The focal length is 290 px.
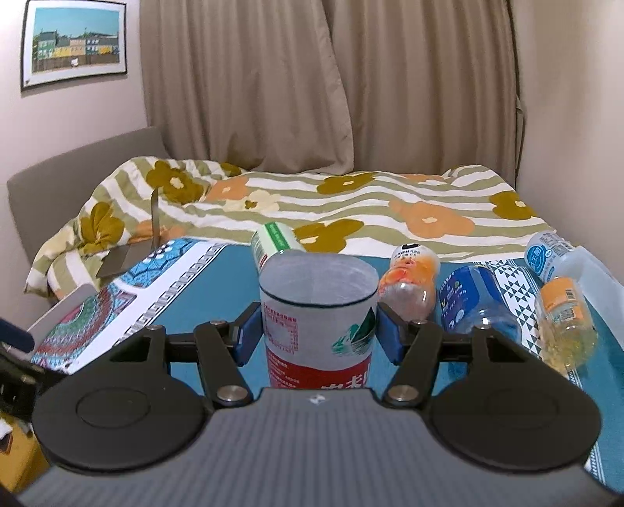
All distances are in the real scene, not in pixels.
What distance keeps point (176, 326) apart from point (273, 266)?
0.237 metres

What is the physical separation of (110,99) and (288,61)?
1.067 m

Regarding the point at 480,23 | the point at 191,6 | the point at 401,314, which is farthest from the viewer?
the point at 191,6

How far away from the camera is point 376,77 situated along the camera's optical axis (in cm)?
131.0

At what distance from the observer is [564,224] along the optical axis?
81.5 centimetres

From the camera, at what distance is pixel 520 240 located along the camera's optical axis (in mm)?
693

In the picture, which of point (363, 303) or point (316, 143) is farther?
point (316, 143)

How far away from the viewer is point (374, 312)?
0.119 meters

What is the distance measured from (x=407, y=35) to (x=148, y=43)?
159.7 cm

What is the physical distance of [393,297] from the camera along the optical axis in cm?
25.1

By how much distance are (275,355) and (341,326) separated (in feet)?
0.113

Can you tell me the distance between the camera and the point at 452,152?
144.8cm

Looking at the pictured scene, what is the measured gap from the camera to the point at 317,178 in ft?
4.587

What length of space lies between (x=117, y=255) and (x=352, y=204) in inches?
33.68

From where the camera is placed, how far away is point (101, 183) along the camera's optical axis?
104.1 cm

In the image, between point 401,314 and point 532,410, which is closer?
point 532,410

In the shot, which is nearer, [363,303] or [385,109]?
[363,303]

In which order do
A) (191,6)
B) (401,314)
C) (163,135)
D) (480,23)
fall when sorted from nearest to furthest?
(401,314) < (480,23) < (191,6) < (163,135)

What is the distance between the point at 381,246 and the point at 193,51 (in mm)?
1614

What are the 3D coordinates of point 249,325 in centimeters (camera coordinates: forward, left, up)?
(10.9, 2.6, -3.4)

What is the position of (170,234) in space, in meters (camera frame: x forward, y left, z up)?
(1.012, 0.553, 0.019)

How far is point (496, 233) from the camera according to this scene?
0.767m

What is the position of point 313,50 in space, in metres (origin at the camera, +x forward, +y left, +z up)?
(1.246, 0.011, 0.954)
